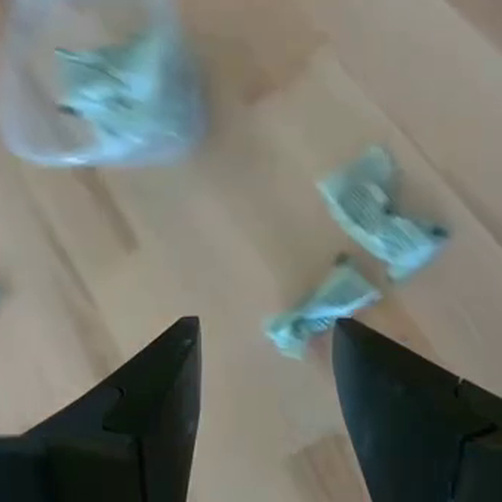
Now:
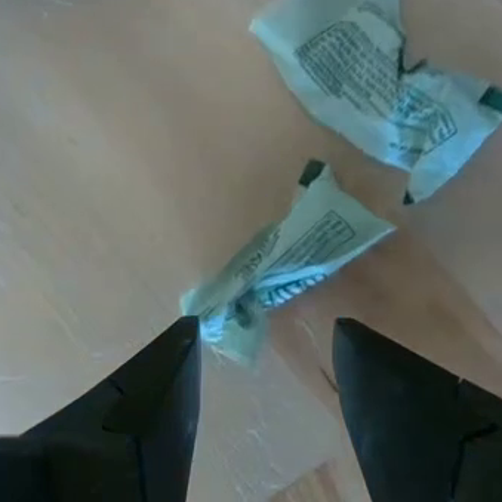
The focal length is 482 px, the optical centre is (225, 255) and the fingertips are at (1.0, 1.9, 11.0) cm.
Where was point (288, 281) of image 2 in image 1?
[323, 316]
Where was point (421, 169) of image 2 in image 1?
[396, 263]
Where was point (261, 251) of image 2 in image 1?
[310, 298]
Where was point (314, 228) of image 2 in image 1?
[337, 288]
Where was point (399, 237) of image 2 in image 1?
[385, 298]
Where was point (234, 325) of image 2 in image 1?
[293, 338]
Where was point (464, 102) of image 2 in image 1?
[418, 232]
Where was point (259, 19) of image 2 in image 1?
[322, 183]
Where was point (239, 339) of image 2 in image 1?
[296, 347]
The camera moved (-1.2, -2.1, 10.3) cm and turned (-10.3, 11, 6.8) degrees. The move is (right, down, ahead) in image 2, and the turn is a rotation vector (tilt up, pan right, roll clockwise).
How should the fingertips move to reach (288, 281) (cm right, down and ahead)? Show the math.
In image 1: (323, 316)
Lens distortion: small
Without the rotation = (323, 316) rotated by (10.3, -11, -6.8) degrees = (230, 222)
Parallax in y = 222 - 281 = -59 px
Pixels from centre = 222 - 255 = -33 px
Depth = (focal length * move down - pixels from centre * move ahead) / parallax = (482 * (-2.1) - (-33) * 10.3) / (-59) = (-1012.2 - (-339.9)) / (-59) = -672.3 / (-59) = 11.4 cm
Right of the camera = (x - centre x) * depth / focal length = (288 - 225) * 11.4 / 482 = 1.5 cm
Down from the camera = (y - centre y) * depth / focal length = (281 - 255) * 11.4 / 482 = 0.6 cm
Offset = (right, down, depth) - fingertips = (1.5, 0.6, 11.4) - (1.0, 1.9, 11.0) = (0.5, -1.3, 0.4) cm
Would closing now pinch that exact spot? maybe
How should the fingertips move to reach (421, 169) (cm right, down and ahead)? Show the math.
In image 1: (396, 263)
Lens distortion: small
Without the rotation = (396, 263) rotated by (10.3, -11, -6.8) degrees = (294, 163)
Parallax in x = 294 - 421 = -127 px
Pixels from centre = 294 - 225 = 69 px
Depth = (focal length * move right - pixels from centre * move ahead) / parallax = (482 * (-1.2) - 69 * 10.3) / (-127) = (-578.4 - 710.7) / (-127) = -1289.1 / (-127) = 10.2 cm
Right of the camera = (x - centre x) * depth / focal length = (421 - 225) * 10.2 / 482 = 4.1 cm
Down from the camera = (y - centre y) * depth / focal length = (169 - 255) * 10.2 / 482 = -1.8 cm
Offset = (right, down, depth) - fingertips = (4.1, -1.8, 10.2) - (1.0, 1.9, 11.0) = (3.1, -3.7, -0.8) cm
Would closing now pinch that exact spot? no
